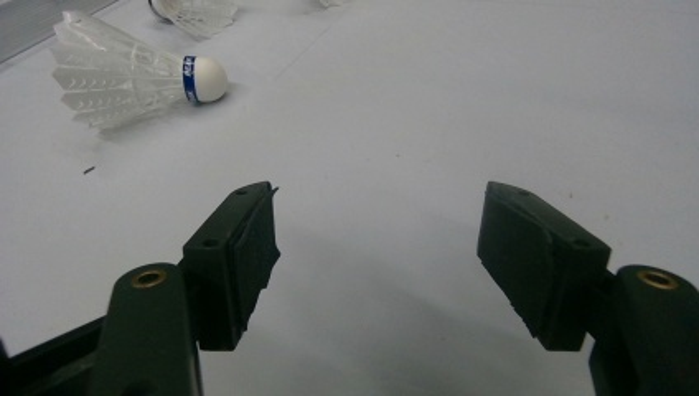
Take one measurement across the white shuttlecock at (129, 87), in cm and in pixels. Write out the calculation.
Real span: about 4.8 cm
Edges: (116, 126), (145, 45)
Apparent span = sqrt((145 - 116)^2 + (126 - 45)^2) = 86 px
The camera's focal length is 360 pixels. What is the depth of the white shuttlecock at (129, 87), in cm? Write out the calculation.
Distance from the camera = focal length * real span / apparent span = 360 * 4.8 / 86 = 20.1 cm
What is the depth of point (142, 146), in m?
0.199
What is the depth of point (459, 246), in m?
0.135
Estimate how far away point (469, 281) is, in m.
0.125
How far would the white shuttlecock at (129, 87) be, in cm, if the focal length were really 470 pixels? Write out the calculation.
Distance from the camera = focal length * real span / apparent span = 470 * 4.8 / 86 = 26.2 cm
